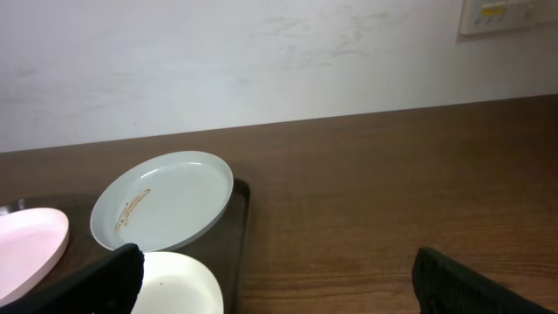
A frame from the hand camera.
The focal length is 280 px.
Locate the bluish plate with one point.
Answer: [166, 209]
